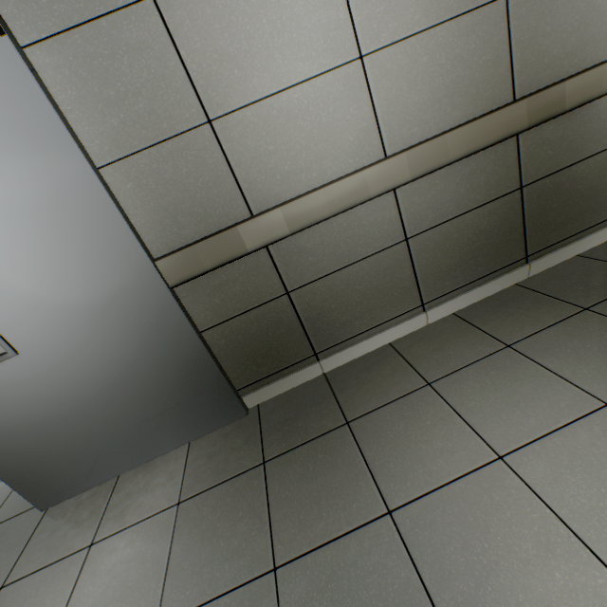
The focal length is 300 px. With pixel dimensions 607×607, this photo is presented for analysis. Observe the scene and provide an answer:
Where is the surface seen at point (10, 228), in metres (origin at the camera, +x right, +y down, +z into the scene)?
(-1.34, -0.34, 1.39)

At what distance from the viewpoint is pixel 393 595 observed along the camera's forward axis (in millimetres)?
997

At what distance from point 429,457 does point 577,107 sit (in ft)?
7.01

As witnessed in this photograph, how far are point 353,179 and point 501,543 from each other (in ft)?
5.42

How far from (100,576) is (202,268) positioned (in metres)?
1.55

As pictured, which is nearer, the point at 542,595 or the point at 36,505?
the point at 542,595

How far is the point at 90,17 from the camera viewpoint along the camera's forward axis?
4.12ft

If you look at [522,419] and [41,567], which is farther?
[41,567]

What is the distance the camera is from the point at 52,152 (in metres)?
1.32

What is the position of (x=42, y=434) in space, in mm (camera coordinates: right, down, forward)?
(-1529, 769, 1776)

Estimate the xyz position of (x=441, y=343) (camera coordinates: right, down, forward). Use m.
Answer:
(0.87, 0.26, 1.92)

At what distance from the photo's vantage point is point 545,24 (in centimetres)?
162

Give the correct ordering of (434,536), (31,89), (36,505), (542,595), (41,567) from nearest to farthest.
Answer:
1. (542,595)
2. (434,536)
3. (31,89)
4. (41,567)
5. (36,505)

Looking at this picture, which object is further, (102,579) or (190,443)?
(190,443)

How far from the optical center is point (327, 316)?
1.98 meters

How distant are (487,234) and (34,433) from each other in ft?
9.97

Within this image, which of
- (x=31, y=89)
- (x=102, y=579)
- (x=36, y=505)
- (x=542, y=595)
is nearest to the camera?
(x=542, y=595)

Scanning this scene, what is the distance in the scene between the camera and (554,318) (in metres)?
1.76

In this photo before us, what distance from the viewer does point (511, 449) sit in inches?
48.9

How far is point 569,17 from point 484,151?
749mm

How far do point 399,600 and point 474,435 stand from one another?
2.26ft

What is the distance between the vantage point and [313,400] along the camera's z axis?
6.28 feet

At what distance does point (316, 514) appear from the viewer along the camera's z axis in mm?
1309
